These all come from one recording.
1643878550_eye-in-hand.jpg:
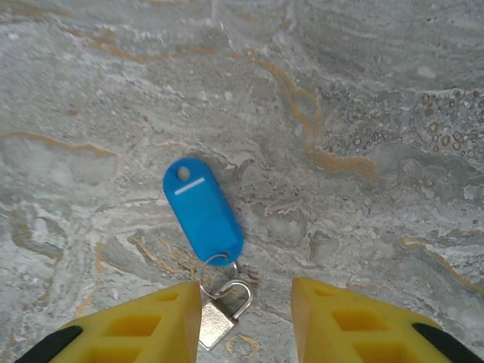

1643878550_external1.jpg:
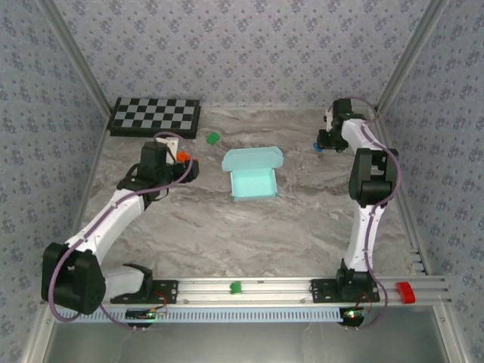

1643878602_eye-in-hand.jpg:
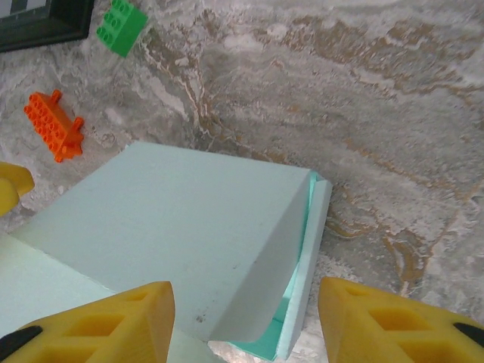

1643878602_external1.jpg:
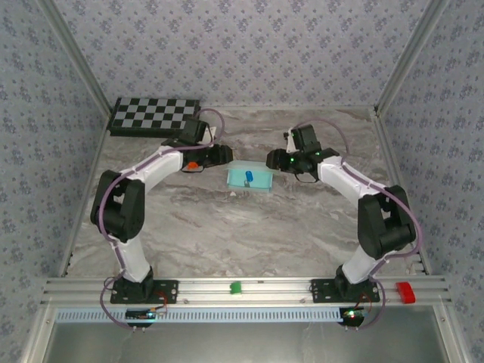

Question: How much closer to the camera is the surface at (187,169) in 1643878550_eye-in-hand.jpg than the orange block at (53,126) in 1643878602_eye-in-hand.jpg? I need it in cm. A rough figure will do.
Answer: 20

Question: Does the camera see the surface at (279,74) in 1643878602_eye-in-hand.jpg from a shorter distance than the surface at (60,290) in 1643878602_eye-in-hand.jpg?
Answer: Nope

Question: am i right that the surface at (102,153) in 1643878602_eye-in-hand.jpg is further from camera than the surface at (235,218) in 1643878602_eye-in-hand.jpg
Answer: Yep

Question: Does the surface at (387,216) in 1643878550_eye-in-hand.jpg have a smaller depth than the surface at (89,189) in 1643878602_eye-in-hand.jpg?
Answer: Yep

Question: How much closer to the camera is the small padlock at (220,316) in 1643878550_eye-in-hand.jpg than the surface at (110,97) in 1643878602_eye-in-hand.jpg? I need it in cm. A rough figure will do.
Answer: 19

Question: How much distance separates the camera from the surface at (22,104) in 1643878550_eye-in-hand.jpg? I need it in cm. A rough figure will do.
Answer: 13

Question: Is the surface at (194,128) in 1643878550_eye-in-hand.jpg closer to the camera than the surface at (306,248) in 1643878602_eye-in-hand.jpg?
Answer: Yep

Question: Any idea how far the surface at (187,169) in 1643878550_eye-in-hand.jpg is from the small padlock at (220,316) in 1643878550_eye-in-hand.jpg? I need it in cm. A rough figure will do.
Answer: 6

